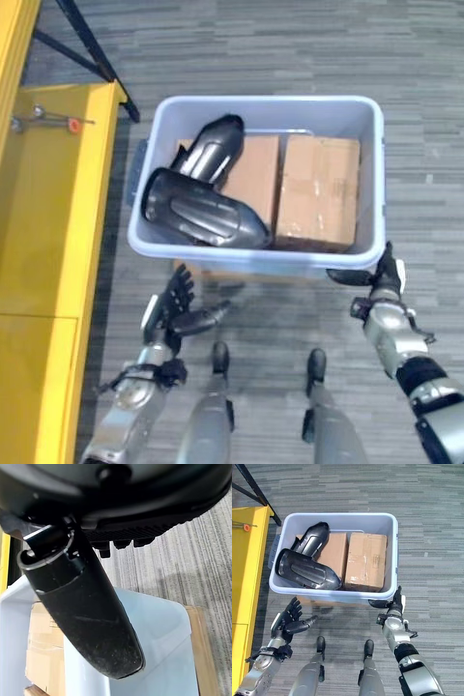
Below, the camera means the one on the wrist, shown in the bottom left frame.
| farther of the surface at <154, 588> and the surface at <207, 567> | the surface at <154, 588> |
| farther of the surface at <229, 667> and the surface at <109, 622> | the surface at <229, 667> |
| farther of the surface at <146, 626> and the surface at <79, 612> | the surface at <146, 626> |
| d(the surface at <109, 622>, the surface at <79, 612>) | 15 millimeters |
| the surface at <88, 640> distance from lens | 66 millimeters |
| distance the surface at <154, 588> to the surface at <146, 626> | 454 millimeters |
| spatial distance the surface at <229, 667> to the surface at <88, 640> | 526 millimeters |
